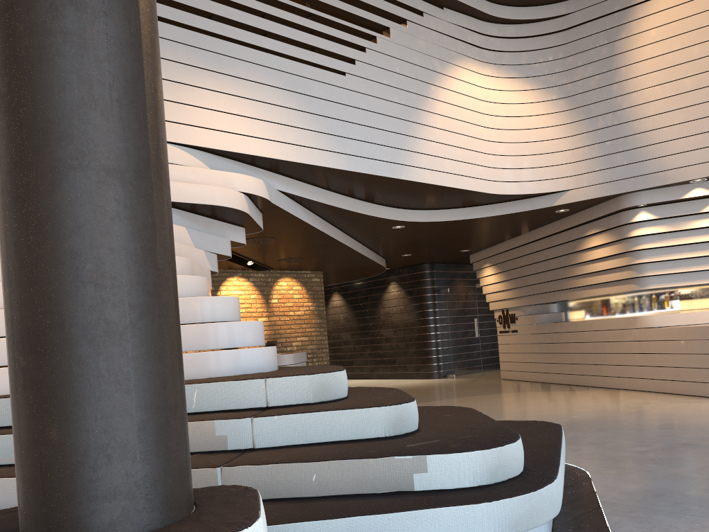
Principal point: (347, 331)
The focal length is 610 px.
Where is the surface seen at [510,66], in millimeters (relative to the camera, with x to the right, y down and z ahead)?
(2251, -3665, 8418)

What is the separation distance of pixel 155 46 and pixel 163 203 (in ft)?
1.23

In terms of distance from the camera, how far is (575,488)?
157 inches

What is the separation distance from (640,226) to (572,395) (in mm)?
2554

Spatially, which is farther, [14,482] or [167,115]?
[167,115]

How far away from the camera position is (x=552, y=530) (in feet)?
10.5

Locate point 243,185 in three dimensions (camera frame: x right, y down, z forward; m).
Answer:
(-0.97, -1.36, 5.69)

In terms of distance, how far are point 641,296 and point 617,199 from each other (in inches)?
67.1

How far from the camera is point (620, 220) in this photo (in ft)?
27.5

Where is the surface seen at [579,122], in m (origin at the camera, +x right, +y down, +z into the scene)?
(3.13, -2.82, 8.24)

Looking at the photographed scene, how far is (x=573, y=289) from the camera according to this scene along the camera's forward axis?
394 inches

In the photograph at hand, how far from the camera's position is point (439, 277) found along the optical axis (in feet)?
47.1

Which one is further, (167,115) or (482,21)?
(482,21)

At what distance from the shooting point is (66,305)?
1245 millimetres

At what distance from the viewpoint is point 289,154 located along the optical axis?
238 inches

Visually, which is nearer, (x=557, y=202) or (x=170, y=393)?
(x=170, y=393)

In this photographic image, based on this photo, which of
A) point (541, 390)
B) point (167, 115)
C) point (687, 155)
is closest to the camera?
point (167, 115)

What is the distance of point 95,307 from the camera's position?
1.26 metres

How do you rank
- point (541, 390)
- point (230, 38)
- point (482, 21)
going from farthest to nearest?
point (541, 390) > point (482, 21) > point (230, 38)

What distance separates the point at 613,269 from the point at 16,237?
9170 mm

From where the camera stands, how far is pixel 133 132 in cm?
133

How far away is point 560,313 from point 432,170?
4.76m

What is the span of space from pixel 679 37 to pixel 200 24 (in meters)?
5.84
